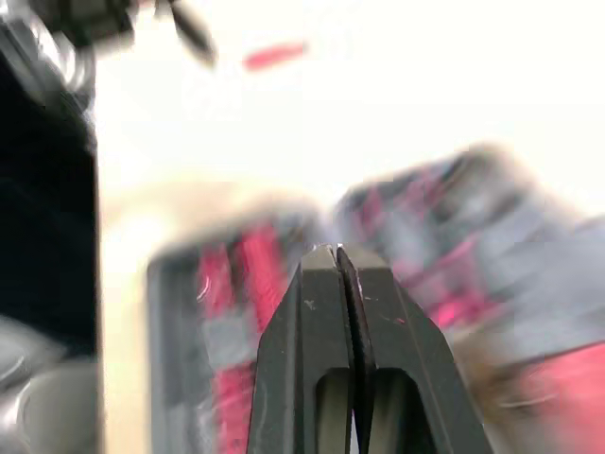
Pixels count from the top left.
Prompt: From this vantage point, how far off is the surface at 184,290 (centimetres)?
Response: Somewhere near 23.4cm.

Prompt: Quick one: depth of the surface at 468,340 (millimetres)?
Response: It's 177mm away.

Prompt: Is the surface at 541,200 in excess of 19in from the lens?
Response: no

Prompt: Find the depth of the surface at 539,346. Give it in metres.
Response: The depth is 0.170m.

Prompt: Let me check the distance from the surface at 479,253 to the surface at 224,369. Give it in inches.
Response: Around 6.1in, point to point.

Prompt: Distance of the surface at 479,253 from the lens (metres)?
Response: Roughly 0.206m.

